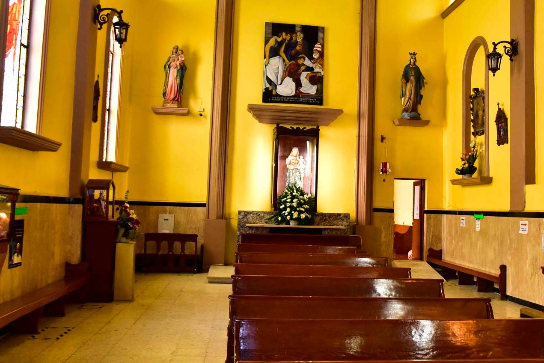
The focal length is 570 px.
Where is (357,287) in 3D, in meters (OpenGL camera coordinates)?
(0.63, -0.78, -4.24)

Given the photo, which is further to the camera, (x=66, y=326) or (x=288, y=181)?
(x=288, y=181)

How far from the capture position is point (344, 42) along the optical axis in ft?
38.4

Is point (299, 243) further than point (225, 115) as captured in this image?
No

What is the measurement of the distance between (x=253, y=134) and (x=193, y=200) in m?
1.75

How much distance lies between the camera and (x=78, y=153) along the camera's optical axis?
24.7 feet

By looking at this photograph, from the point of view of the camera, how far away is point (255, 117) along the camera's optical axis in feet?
37.2

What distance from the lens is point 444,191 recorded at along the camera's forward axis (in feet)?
37.4

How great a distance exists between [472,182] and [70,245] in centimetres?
655

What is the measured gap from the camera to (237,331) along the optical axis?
9.09 ft

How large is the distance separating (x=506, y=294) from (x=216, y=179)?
566cm

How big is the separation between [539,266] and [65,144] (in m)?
6.29

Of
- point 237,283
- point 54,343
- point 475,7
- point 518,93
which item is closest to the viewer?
point 237,283

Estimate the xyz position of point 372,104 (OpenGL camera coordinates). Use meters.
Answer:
(2.04, 1.58, -11.54)

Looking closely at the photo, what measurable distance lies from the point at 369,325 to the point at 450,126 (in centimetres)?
927

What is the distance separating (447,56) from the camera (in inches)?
453

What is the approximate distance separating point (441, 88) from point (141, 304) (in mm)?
7487

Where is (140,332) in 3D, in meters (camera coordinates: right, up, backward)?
(-1.30, -1.50, -5.92)

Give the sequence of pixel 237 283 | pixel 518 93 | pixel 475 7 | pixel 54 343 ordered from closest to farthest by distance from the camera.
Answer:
pixel 237 283
pixel 54 343
pixel 518 93
pixel 475 7

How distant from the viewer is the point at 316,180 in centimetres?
1140

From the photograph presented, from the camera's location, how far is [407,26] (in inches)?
461

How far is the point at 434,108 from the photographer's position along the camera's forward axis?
1160 centimetres
